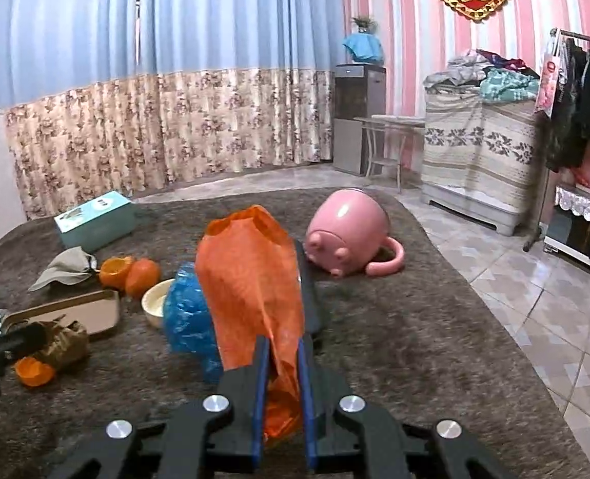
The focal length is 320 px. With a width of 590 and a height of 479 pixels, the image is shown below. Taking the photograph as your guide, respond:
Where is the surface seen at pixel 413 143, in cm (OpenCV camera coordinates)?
(96.2, -78.3, 236.5)

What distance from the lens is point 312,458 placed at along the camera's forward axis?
0.192 feet

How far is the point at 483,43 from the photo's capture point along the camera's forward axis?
170.4 cm

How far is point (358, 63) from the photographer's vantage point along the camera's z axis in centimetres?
242.3

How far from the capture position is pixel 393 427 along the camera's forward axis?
6.2 cm

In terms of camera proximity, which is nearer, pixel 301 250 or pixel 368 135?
pixel 301 250

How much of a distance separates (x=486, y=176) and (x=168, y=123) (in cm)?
223.8

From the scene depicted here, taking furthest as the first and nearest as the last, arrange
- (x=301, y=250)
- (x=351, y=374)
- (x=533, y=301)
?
(x=533, y=301)
(x=301, y=250)
(x=351, y=374)

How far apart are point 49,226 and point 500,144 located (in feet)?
6.643

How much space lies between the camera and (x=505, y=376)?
7.26 inches

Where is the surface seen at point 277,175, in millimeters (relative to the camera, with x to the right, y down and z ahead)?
(-151, -556, 2717)

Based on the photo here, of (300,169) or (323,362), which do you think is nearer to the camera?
(323,362)

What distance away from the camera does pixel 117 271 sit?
0.287m

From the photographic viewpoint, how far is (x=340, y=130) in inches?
110.48

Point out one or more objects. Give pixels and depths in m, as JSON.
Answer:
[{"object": "orange plastic bag", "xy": [253, 283], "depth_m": 0.132}]

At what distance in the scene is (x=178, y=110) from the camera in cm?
218.8

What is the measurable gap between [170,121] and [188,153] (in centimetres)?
30.7

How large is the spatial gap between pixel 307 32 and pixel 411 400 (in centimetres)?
303.6
